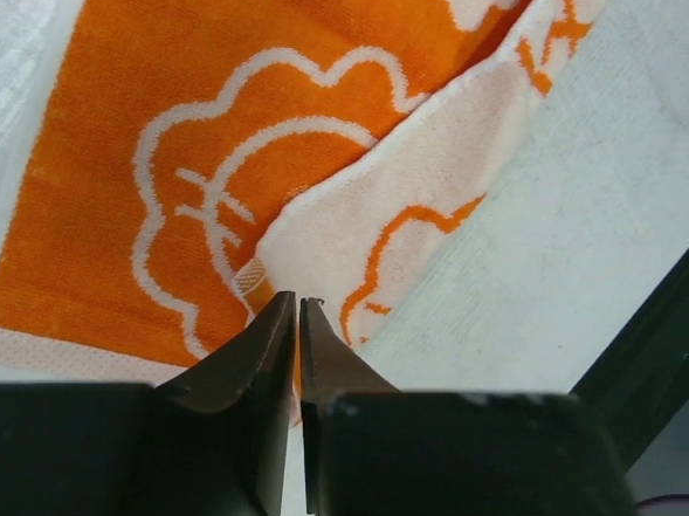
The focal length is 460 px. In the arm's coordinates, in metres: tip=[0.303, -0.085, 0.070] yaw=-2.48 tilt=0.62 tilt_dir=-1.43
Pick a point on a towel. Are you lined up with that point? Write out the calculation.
Towel: pixel (253, 131)
Going straight down, the gripper lands at: (261, 254)
Error right in the image ≈ 0.000 m
Error up in the image ≈ 0.050 m
Image right, in the arm's axes = (cos(yaw), sin(yaw)) = (cos(-2.48), sin(-2.48)) = (-0.789, -0.614)
Image up, in the arm's axes = (-sin(yaw), cos(yaw)) = (0.614, -0.789)
Move = error right * image right + error up * image up = 0.000 * (-0.789, -0.614) + 0.050 * (0.614, -0.789) = (0.031, -0.039) m
New position = tip + move = (0.303, -0.085) + (0.031, -0.039) = (0.334, -0.124) m
Length of the move = sqrt(0.031^2 + (-0.039)^2) = 0.050 m
Lined up (within 0.02 m)? 0.050 >= 0.02, so no
